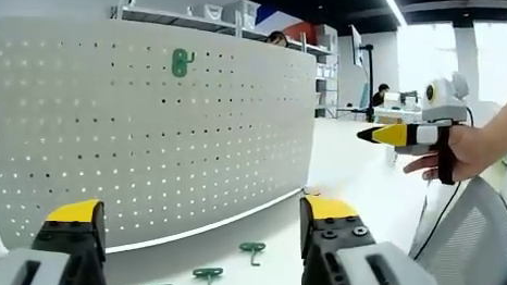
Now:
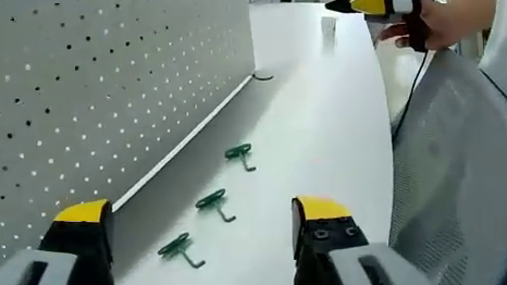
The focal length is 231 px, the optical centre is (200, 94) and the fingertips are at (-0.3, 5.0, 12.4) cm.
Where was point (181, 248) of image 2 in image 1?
out of view
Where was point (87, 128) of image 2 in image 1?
[137, 181]
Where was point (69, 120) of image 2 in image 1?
[127, 168]
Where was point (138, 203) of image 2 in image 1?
[147, 253]
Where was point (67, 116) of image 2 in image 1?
[127, 166]
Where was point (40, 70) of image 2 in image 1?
[119, 125]
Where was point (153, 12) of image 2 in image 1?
[223, 113]
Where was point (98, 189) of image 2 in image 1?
[124, 227]
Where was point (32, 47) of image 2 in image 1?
[118, 107]
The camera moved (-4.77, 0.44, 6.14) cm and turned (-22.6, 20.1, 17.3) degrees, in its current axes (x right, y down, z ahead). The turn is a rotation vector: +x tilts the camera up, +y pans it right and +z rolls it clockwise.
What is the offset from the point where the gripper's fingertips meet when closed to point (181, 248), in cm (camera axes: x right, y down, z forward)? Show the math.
Same point in image 1: out of view, so can't triangulate
Depth by eye ≈ 22.7 cm
Right of the camera ≈ -2.2 cm
Down from the camera ≈ 18.1 cm
From the fingertips = (right, down, depth) - fingertips = (-2.2, 18.1, 22.7) - (-0.3, 5.0, 12.4) = (-1.9, 13.1, 10.3) cm
Would closing now pinch that exact spot? no
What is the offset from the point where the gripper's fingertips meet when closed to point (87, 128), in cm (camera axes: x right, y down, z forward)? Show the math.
Same point in image 1: (137, 181)
Lens distortion: too large to triangulate
Depth by eye ≈ 25.0 cm
Right of the camera ≈ -13.5 cm
Down from the camera ≈ 4.1 cm
From the fingertips = (right, down, depth) - fingertips = (-13.5, 4.1, 25.0) - (-0.3, 5.0, 12.4) = (-13.2, -0.9, 12.6) cm
Would closing now pinch that exact spot? no
